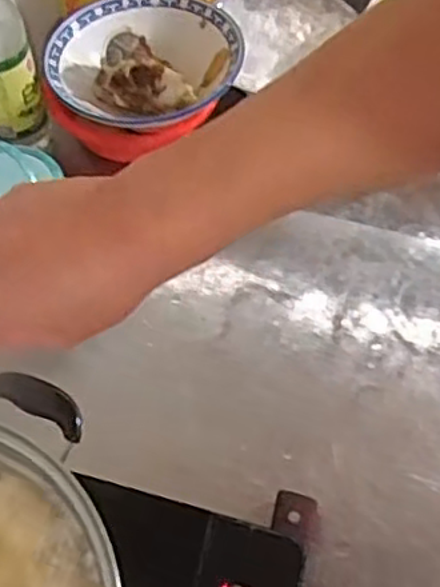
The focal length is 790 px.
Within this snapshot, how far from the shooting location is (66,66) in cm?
73.6

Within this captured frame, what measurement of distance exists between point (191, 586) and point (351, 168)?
1.059 ft

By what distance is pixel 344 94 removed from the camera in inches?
12.91

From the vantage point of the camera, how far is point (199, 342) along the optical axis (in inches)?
27.24

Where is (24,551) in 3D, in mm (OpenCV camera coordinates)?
(-123, 161, 507)

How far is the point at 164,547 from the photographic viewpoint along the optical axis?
0.550 meters

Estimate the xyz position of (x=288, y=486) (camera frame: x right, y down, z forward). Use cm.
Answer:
(5.3, 14.9, 63.3)

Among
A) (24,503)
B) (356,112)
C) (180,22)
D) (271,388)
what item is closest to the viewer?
(356,112)

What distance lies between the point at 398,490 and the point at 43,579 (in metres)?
0.285

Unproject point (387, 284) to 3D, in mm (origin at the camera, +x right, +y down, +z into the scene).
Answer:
(152, -9, 728)

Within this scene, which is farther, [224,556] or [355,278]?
[355,278]

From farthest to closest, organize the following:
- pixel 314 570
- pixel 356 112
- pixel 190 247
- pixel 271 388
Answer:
pixel 271 388
pixel 314 570
pixel 190 247
pixel 356 112

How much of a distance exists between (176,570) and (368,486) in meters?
0.176

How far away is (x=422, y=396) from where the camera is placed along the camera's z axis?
0.681 metres

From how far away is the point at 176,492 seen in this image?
61.6 cm

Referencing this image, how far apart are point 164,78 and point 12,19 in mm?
148

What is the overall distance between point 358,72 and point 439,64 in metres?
0.032

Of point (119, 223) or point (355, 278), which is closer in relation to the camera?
point (119, 223)

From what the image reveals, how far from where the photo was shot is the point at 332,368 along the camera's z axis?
27.24 inches

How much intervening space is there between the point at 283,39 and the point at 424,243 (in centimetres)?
28.4

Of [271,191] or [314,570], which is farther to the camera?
[314,570]

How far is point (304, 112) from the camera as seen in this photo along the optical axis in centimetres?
33.3
